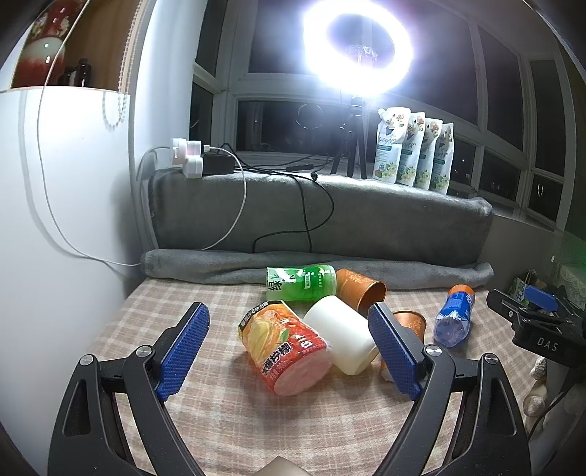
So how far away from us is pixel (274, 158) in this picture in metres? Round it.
1.11 m
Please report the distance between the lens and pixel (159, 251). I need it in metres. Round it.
0.40 m
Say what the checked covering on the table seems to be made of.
Fabric
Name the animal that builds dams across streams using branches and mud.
Beaver
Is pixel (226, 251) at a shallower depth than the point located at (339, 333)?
No
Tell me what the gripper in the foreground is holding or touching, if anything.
Nothing
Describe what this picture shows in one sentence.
Several cans, cups and a bottle lie on a checked tablecloth in front of large windows, with a glowing ring light behind them and black gripper fingers in the foreground.
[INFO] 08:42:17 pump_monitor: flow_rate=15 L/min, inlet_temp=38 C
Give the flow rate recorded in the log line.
15 L/min
